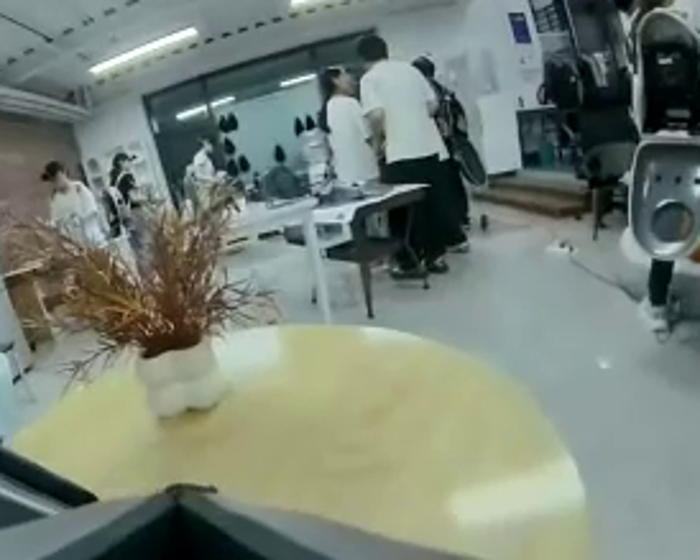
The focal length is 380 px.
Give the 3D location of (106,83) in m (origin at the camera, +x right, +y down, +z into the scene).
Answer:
(-2.741, -2.539, 3.778)

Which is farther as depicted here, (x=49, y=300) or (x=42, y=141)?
(x=42, y=141)

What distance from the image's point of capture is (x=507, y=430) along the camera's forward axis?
328mm

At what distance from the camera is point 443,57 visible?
4.681m

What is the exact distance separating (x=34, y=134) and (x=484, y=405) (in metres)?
5.000

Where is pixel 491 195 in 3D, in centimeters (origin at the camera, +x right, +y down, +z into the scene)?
(159.9, -91.4, 454.7)

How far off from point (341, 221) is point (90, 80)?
3837 millimetres

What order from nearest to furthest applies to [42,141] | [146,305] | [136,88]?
1. [146,305]
2. [42,141]
3. [136,88]

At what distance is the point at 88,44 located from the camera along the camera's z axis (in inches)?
107.43

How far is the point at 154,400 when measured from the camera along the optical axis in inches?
14.48

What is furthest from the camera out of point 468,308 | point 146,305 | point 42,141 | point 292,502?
point 42,141

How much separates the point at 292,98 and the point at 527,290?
11.675 feet

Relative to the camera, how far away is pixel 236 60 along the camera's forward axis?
4.269 meters

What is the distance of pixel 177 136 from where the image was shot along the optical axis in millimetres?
4183

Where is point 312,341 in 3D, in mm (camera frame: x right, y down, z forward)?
(-48, 83, 532)

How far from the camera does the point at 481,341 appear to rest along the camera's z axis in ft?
6.594

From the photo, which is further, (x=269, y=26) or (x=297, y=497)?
(x=269, y=26)

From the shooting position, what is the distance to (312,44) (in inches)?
179.95

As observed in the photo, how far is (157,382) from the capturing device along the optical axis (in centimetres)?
36.1

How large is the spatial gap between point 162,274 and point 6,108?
4.325 meters

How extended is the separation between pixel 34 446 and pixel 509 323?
7.081ft

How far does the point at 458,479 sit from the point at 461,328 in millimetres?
1929

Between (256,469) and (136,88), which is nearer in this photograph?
(256,469)
